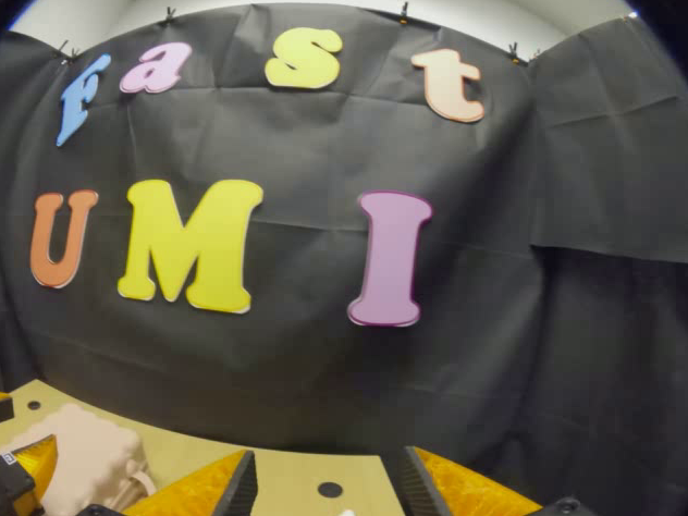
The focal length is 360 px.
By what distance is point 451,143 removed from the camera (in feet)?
2.507

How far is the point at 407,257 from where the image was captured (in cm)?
70.7

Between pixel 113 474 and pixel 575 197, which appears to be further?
pixel 575 197

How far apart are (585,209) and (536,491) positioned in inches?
32.38

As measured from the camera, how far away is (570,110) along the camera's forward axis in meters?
0.716

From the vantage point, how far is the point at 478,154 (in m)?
0.761

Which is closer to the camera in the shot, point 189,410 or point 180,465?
point 180,465

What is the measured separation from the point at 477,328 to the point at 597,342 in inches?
12.12

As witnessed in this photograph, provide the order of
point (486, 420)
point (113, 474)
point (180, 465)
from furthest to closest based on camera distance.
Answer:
point (486, 420)
point (180, 465)
point (113, 474)

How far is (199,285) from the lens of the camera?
2.260 ft

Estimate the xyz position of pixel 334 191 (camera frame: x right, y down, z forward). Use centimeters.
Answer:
(-1.9, -16.6, 72.8)

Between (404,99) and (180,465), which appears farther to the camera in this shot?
(404,99)

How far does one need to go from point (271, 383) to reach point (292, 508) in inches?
12.42

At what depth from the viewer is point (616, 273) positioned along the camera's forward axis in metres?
0.596

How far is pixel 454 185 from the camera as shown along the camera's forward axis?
2.446ft

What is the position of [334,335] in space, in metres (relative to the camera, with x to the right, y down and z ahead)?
(-0.019, 0.184, 0.694)

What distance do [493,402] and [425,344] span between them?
0.919 feet

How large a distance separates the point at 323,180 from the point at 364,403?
57.7 centimetres

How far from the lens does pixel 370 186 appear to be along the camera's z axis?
28.87 inches

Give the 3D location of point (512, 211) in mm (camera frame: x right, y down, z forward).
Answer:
(432, -147, 799)

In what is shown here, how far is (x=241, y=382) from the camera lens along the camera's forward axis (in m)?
0.681

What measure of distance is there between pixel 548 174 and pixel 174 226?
96.2cm

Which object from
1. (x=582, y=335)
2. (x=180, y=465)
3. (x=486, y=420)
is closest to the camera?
(x=180, y=465)
